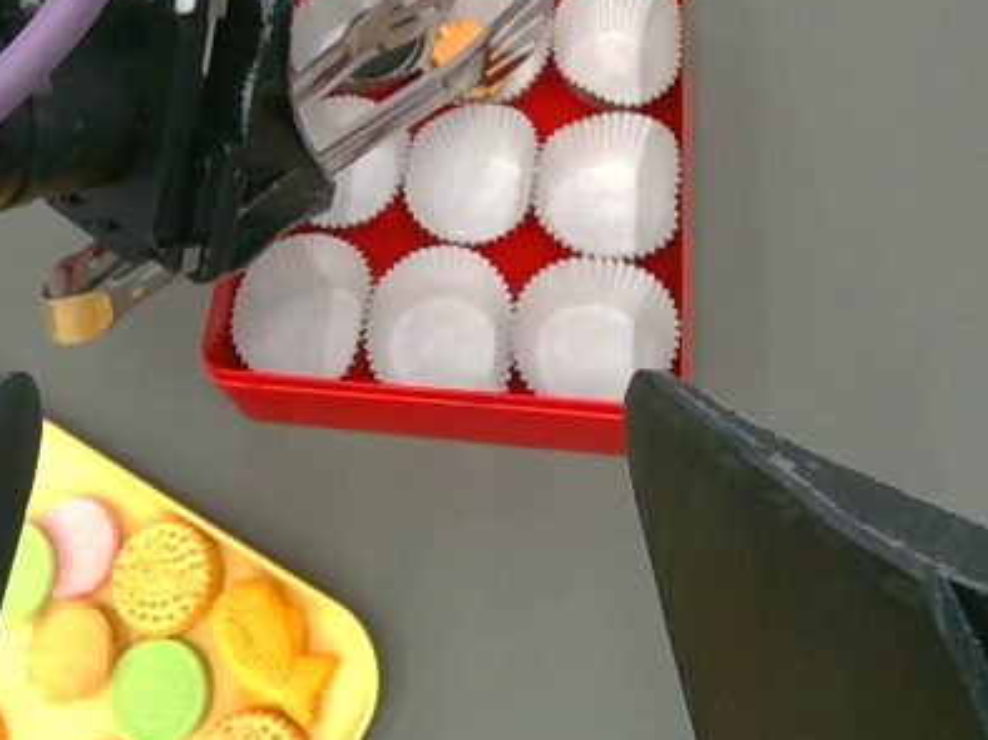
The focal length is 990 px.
**Question:** With 12 o'clock as straight ahead, which is closer to the direction of the green cookie @ (161, 676) for a viewer at the camera looking where it looks: 9 o'clock or 3 o'clock?
**Answer:** 9 o'clock

**Question:** Would the right arm have the shorter reach to the green cookie @ (161, 676), if arms stood at the photo's left and right edges?
**Answer:** No

**Question:** Coming at the orange cookie @ (166, 580) from the side nearest the gripper: is that from the left or right in the image?
**Answer:** Right

**Question:** Which half of the photo could be discarded by mistake without losing the orange cookie @ (166, 580), left or right?
**Answer:** Right

